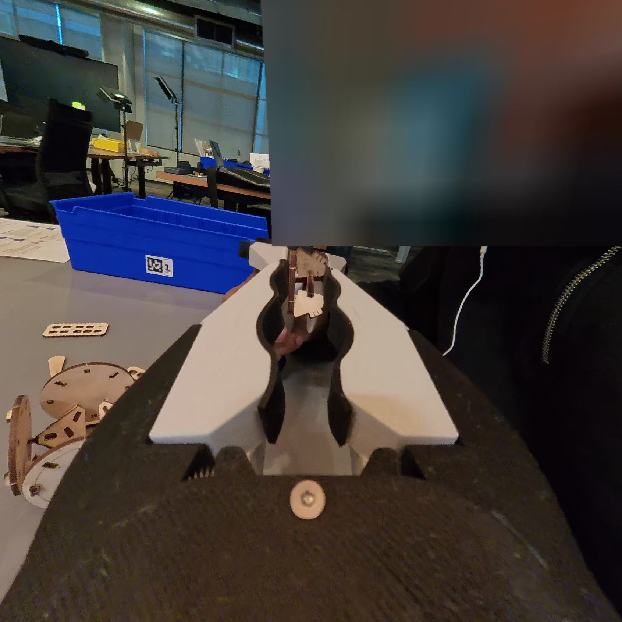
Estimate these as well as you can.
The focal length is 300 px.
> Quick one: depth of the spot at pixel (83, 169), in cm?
Looks like 201.6 cm.
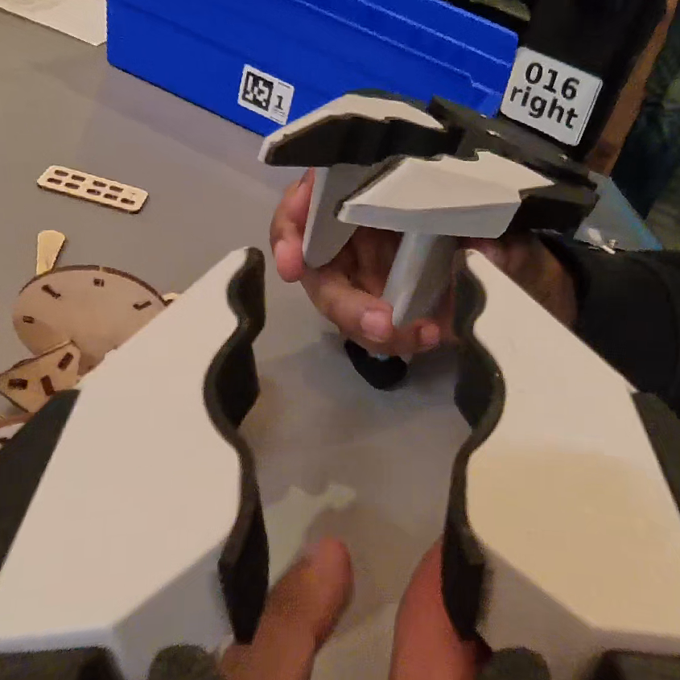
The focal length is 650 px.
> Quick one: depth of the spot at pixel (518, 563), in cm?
Looks like 7.0 cm.
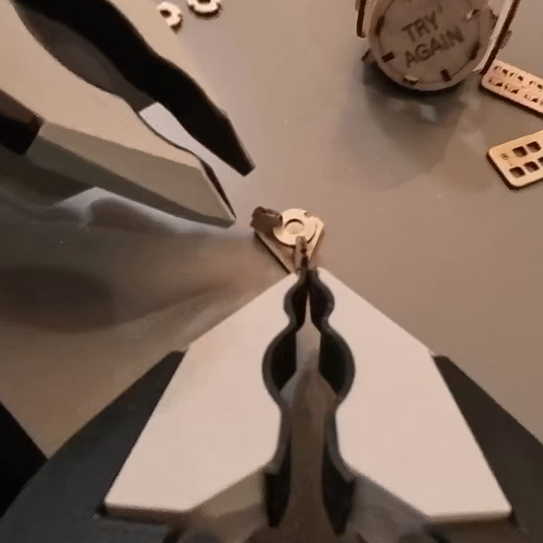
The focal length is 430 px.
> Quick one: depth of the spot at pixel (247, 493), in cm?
Looks like 6.5 cm.
